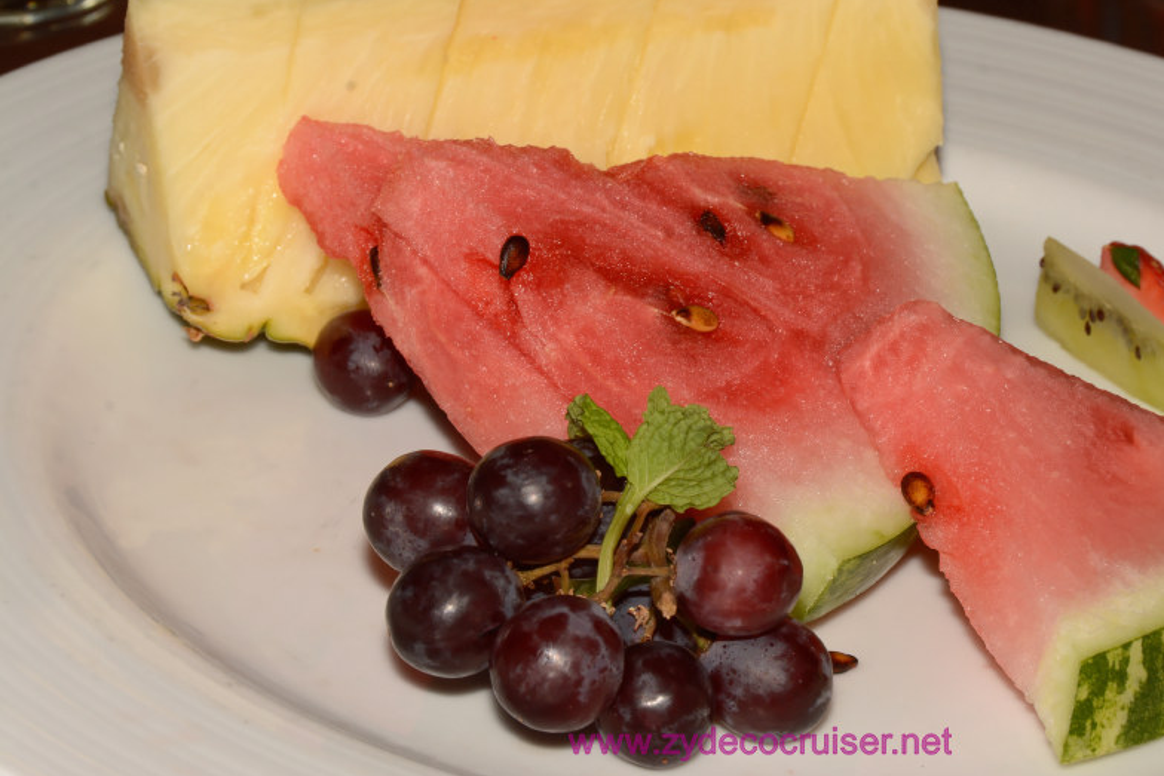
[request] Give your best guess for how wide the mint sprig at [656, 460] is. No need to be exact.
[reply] about 21 millimeters
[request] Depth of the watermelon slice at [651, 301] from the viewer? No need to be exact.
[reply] about 357 millimeters
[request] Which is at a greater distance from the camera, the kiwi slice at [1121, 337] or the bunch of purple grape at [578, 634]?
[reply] the kiwi slice
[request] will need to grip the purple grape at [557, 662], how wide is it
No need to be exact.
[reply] about 19 millimeters
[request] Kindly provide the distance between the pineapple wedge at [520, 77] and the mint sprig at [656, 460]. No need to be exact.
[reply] about 103 millimeters
